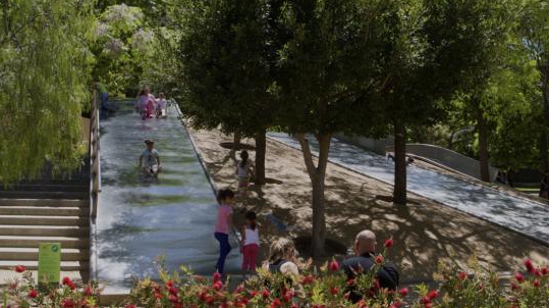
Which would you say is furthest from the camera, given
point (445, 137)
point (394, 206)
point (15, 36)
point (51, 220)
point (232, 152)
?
point (445, 137)

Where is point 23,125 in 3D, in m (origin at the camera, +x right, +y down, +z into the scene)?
(-3.61, -0.40, 10.53)

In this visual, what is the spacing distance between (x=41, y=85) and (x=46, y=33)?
0.80 meters

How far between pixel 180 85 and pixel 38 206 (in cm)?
523

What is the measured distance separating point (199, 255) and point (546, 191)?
22.3m

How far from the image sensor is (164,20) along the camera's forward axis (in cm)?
1813

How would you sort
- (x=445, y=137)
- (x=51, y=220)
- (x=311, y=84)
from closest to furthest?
(x=311, y=84), (x=51, y=220), (x=445, y=137)

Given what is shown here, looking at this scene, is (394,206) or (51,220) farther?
(394,206)

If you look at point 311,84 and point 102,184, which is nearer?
point 311,84

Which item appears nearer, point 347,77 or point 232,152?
point 347,77

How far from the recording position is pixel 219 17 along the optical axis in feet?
44.5

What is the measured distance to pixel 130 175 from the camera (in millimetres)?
19081

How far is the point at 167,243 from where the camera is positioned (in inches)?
562

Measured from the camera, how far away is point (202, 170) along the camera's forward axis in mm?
20075

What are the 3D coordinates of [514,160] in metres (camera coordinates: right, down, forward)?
(12.45, 0.34, 37.54)

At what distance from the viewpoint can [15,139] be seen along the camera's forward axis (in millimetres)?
10583

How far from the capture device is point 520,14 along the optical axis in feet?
60.3

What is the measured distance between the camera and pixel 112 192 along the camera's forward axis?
1743 cm

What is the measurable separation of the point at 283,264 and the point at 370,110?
7523 mm

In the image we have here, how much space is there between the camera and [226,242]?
1239cm

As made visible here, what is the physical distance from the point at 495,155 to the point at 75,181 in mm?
25367

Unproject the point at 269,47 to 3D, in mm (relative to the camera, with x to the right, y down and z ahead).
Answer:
(-95, -1982, 13538)

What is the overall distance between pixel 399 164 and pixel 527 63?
5.50 metres
